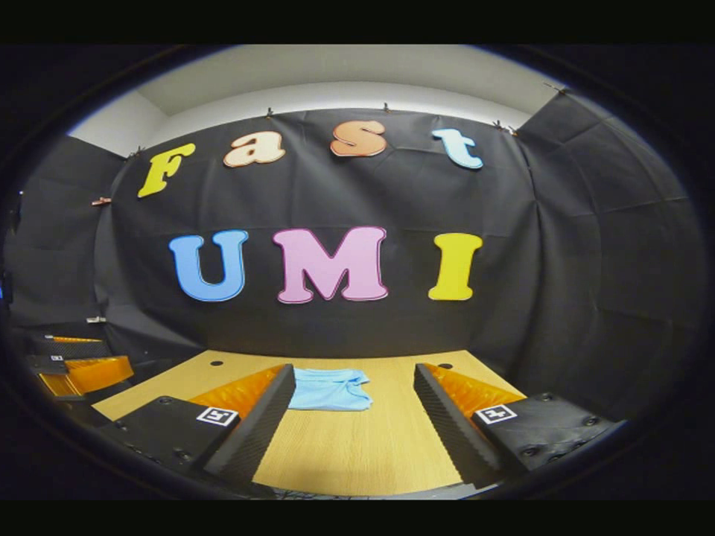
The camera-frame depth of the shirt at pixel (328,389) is 59 cm.
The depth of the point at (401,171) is 67 cm.
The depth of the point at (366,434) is 39 cm.
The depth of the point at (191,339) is 75 cm.
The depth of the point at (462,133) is 63 cm.
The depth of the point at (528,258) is 72 cm.
